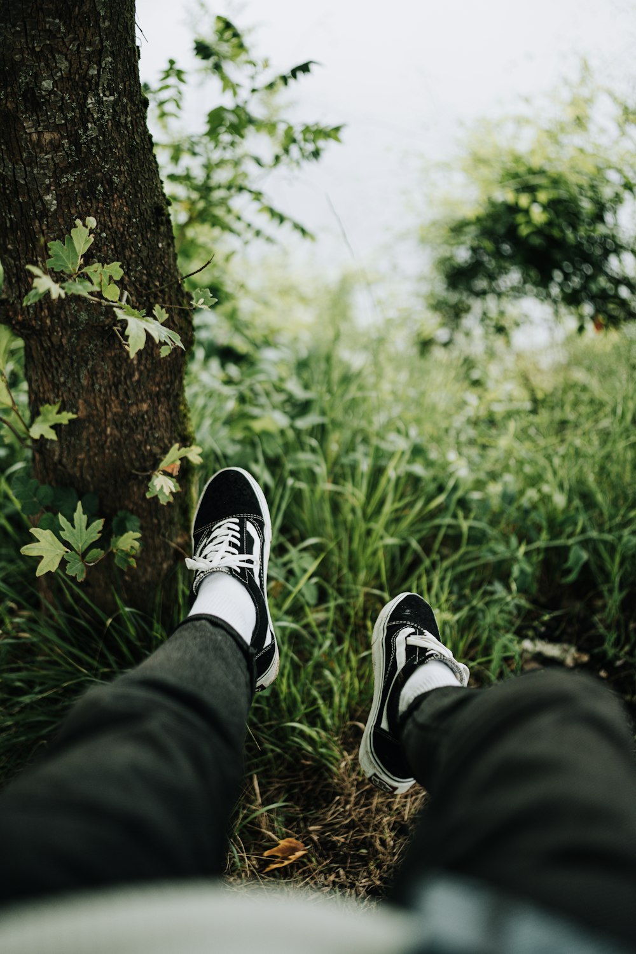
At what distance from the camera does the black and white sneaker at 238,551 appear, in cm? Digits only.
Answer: 83.9
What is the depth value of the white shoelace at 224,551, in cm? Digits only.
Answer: 81.9
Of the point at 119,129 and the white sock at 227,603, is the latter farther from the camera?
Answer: yes
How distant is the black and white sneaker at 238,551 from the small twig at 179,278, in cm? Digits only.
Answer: 34.4
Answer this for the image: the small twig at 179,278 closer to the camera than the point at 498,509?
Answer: yes
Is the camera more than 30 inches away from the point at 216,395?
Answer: yes
